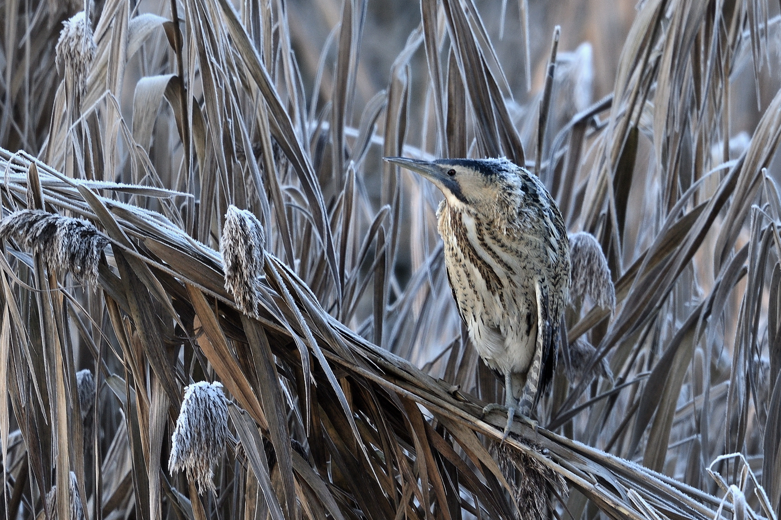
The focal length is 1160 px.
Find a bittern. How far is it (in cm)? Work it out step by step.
Position in the image: (505, 269)
Endpoints: (476, 160), (532, 422)
Span in pixels = sqrt((532 - 476)**2 + (422 - 160)**2) = 268 px
Actual span ~ 37.0 cm
Distance from the camera = focal length * actual span / span in pixels = 1160 * 37.0 / 268 = 160.1 cm
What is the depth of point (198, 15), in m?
1.417
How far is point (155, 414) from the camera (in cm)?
127.9
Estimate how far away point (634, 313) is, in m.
1.596
